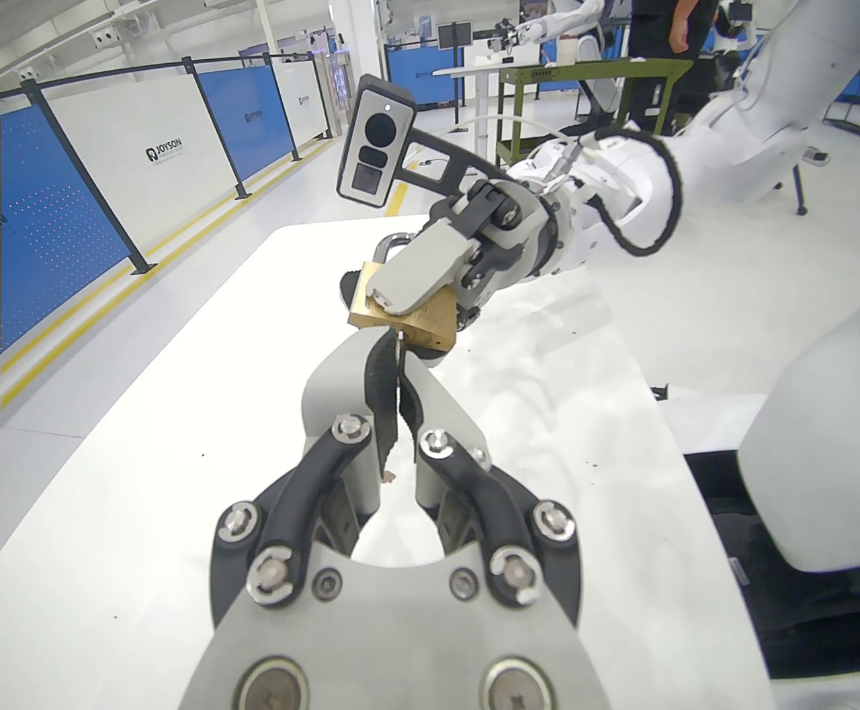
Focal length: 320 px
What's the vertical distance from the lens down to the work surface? 0.256 meters.
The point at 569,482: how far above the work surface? 0.000 meters.
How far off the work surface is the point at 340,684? 0.190 meters.
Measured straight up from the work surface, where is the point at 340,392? 0.183 meters.
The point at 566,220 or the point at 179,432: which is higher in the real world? The point at 566,220.
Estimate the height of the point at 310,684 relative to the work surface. 0.190 meters.
